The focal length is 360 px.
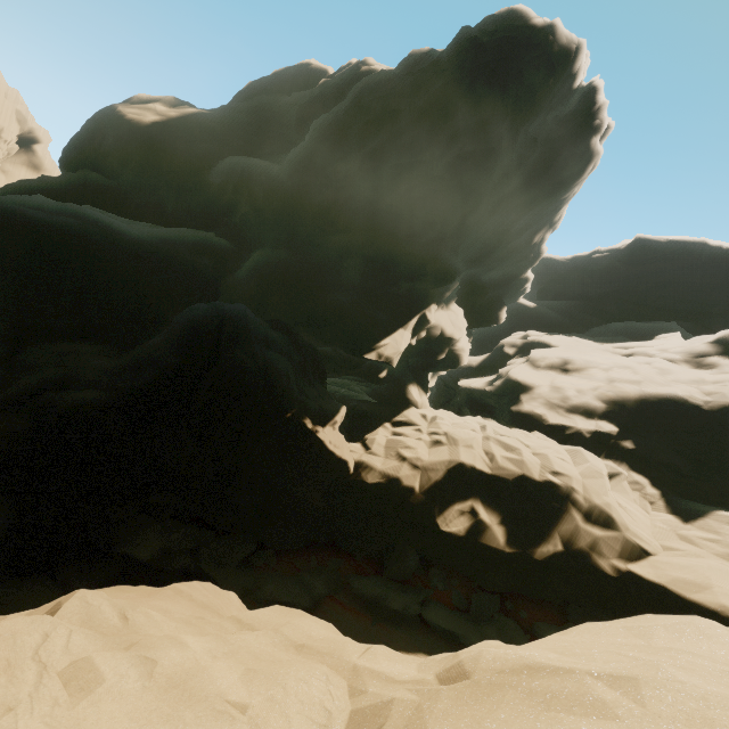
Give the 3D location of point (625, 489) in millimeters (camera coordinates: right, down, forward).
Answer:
(12315, 5876, 17172)

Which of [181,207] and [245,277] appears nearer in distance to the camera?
[245,277]

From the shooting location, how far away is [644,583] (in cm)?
1323

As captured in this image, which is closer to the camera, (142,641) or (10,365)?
(142,641)

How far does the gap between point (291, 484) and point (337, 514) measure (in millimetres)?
2556

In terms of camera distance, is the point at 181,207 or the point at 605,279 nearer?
the point at 181,207

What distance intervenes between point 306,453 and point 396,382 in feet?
24.2

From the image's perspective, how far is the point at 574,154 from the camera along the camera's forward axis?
25.1 metres

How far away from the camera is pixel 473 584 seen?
14961 millimetres

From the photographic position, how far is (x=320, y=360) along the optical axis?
19.5 metres

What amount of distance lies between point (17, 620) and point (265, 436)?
1159 cm

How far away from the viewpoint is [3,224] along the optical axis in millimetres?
14102

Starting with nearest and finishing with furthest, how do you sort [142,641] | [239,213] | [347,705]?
[347,705]
[142,641]
[239,213]

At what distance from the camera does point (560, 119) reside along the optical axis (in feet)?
85.6

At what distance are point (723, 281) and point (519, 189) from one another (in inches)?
1352

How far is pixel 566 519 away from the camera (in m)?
15.0

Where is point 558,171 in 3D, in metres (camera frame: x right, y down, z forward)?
(13.35, -13.27, 25.05)

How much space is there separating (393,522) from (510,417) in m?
10.8

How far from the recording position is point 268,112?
3228 cm

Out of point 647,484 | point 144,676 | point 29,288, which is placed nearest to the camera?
point 144,676

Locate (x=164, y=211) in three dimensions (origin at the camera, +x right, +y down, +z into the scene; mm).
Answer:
(-15185, -11637, 27688)

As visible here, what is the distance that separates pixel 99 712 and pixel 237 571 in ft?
42.7

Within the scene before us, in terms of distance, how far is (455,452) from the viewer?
55.4 feet
